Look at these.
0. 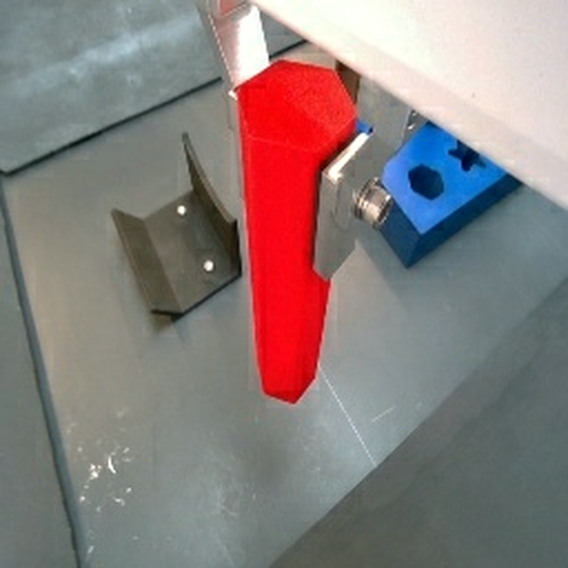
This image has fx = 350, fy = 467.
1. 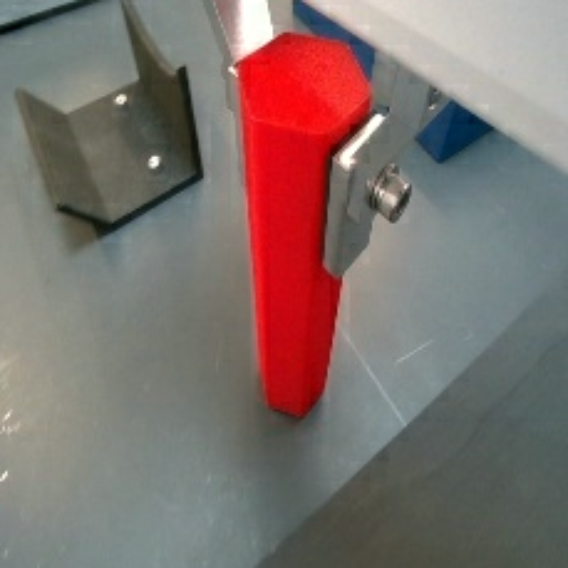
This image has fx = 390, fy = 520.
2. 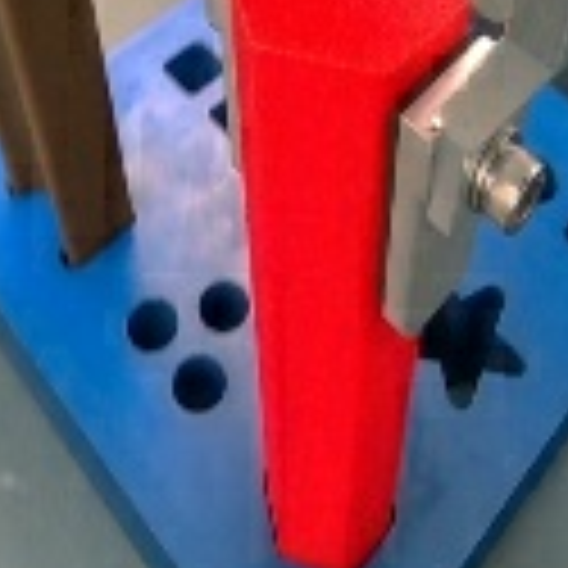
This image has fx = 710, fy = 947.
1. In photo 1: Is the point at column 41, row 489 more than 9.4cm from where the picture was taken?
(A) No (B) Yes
B
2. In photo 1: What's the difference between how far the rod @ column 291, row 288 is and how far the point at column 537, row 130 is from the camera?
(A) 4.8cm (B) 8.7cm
B
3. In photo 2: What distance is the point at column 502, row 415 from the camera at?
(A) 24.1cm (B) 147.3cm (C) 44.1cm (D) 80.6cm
A
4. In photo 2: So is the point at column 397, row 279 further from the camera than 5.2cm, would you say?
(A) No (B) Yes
B
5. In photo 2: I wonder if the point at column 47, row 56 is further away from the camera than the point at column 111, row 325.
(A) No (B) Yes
A
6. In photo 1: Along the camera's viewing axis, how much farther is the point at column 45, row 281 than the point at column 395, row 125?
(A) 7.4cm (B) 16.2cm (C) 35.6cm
B
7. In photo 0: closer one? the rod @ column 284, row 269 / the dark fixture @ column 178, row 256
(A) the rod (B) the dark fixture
A
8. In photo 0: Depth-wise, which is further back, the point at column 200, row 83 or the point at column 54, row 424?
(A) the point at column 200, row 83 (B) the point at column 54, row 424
A
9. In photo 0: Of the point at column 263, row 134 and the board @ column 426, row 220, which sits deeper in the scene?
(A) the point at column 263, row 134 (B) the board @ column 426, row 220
B
